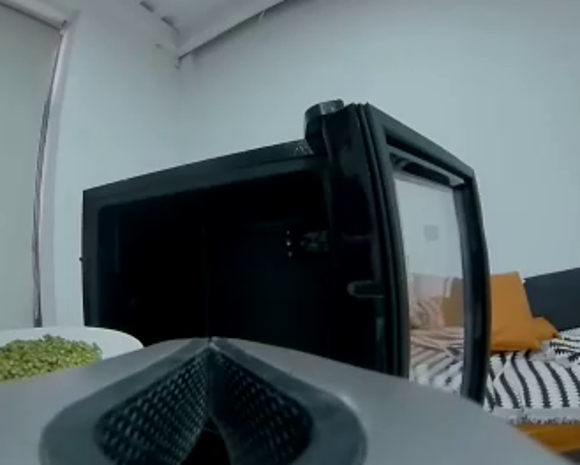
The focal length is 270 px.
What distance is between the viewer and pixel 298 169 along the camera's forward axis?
25.8 centimetres

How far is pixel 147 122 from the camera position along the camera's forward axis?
1547 millimetres

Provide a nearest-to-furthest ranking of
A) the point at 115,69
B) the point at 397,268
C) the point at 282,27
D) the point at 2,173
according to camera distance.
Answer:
the point at 397,268, the point at 2,173, the point at 115,69, the point at 282,27

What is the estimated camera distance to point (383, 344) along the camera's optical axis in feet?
0.642

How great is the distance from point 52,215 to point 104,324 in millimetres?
1094

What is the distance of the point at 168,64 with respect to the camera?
1773 millimetres

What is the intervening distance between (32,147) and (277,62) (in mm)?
1649

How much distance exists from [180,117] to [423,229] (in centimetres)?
208.3

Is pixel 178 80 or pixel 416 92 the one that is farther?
pixel 178 80

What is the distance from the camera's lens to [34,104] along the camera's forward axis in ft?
3.114

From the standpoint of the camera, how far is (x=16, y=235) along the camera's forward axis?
898 millimetres

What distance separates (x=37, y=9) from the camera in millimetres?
824

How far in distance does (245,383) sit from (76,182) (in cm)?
146.0

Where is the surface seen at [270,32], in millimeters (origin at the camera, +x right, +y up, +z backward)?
(-61, 1431, -1647)

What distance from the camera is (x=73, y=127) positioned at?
40.42 inches

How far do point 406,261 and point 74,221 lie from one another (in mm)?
1405

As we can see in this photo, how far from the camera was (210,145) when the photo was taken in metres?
1.804

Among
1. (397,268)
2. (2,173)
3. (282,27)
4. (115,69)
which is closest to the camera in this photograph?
(397,268)

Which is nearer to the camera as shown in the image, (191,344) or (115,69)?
(191,344)

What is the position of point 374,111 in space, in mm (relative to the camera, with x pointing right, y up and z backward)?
(70, 92, -204)

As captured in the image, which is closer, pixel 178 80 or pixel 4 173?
pixel 4 173

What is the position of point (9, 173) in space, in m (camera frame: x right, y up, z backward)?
(-1.403, 0.287, -0.852)

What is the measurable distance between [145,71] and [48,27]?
30.15 inches
